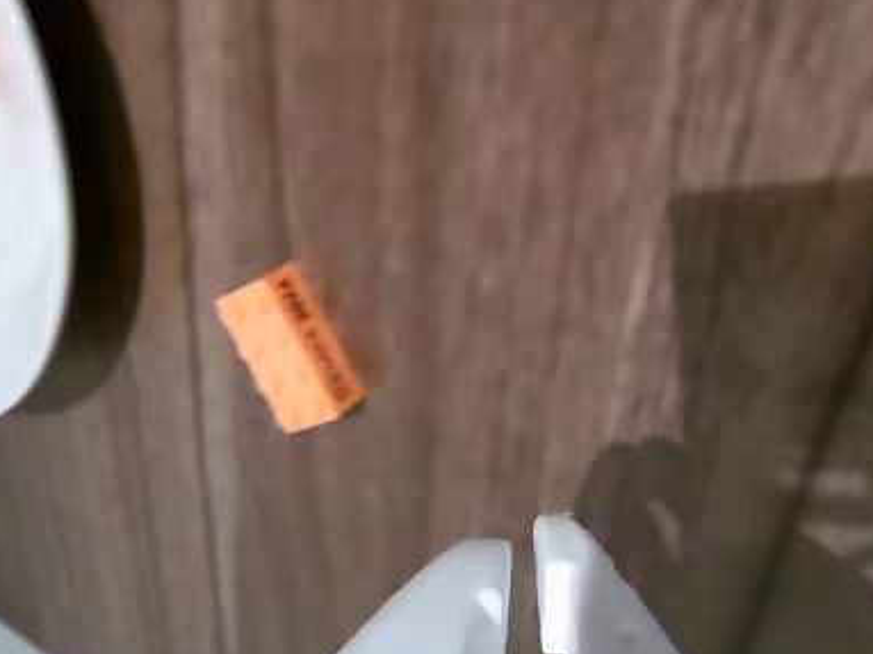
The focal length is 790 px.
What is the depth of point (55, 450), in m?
0.266
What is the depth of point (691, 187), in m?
0.126
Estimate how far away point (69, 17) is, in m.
0.191
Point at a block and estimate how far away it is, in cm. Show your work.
Pixel: (276, 324)
Edges: (253, 282), (329, 420)
Size in pixels = √((329 - 253)² + (420 - 282)²) = 158 px
Physical size ≈ 3.4 cm
Depth = focal length · physical size / size in pixels = 790 · 3.4 / 158 = 17.0 cm
